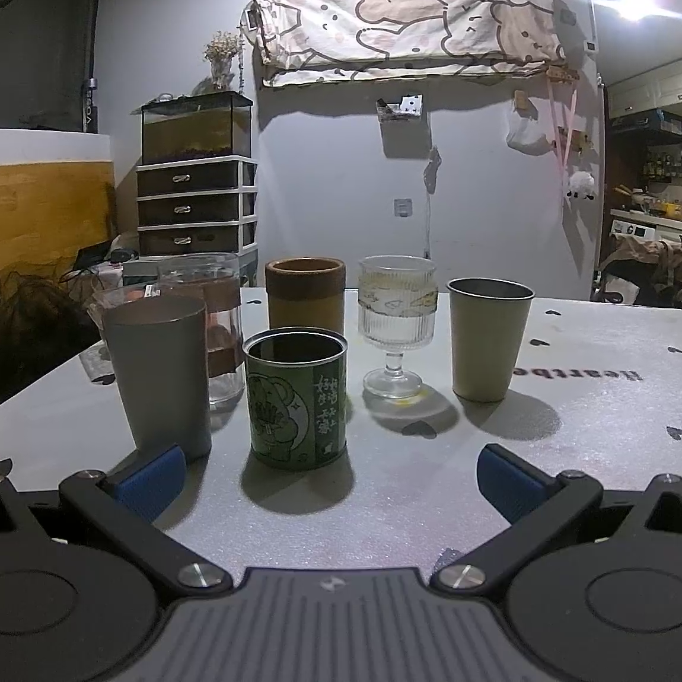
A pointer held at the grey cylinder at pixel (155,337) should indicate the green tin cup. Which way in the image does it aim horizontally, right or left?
right
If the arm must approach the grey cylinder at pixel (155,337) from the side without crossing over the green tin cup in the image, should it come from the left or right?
left
